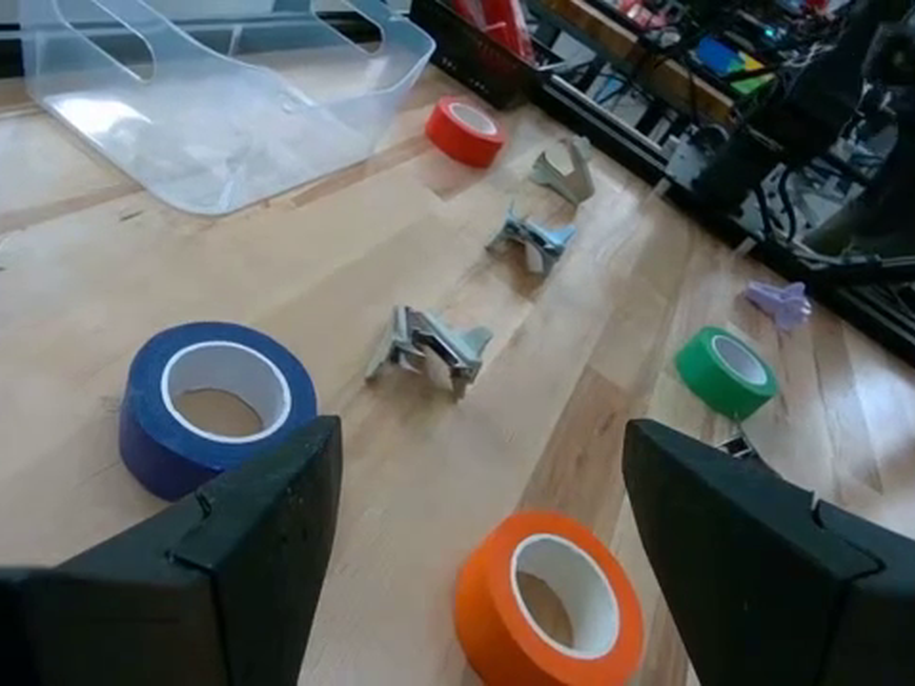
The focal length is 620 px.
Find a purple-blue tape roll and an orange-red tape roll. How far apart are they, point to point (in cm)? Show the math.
Purple-blue tape roll: at (203, 355), depth: about 21.7 cm
Orange-red tape roll: at (542, 544), depth: about 22.7 cm
Offset in the image plane: about 14.0 cm
Depth offset = 22.7 - 21.7 = 1.0 cm
Straight-line distance = sqrt(offset in the image plane^2 + depth offset^2) = sqrt(14.0^2 + 1.0^2) = 14.0 cm
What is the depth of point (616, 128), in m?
0.734
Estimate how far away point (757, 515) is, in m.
0.070
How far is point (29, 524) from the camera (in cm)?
17.3
